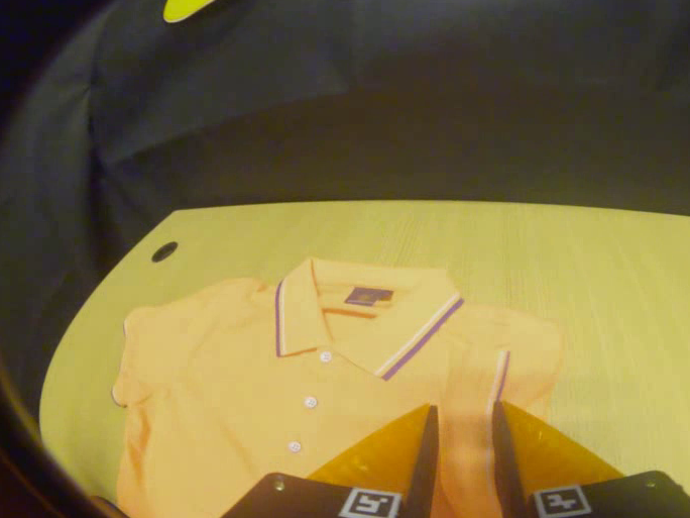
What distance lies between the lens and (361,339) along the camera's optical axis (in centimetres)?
24.5

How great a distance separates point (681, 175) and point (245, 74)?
0.592 m

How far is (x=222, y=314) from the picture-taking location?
0.313m

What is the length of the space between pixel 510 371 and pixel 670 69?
387 millimetres

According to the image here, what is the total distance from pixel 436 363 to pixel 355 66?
0.349 meters

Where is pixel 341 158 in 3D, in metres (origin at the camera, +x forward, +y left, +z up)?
(0.404, 0.012, 0.146)

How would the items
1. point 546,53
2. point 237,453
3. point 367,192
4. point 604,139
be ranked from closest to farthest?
point 237,453 < point 546,53 < point 604,139 < point 367,192

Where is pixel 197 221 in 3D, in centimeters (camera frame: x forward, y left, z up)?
(54.5, 27.9, 7.5)

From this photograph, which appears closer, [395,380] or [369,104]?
[395,380]

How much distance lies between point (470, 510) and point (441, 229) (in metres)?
0.308

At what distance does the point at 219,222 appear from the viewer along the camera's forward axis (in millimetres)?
511

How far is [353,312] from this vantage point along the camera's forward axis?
273 millimetres

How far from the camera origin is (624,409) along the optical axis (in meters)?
0.131

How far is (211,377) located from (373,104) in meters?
0.354

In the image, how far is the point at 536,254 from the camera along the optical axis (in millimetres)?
277

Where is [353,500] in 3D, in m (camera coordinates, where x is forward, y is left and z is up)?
(0.065, 0.006, -0.072)

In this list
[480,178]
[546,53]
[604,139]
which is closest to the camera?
[546,53]

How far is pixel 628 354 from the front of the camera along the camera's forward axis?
15.9 cm

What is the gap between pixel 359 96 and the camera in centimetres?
33.3

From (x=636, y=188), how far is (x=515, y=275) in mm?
228

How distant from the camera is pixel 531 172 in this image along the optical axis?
1.054 feet

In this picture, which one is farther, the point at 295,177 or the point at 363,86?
the point at 295,177

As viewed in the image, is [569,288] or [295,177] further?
[295,177]
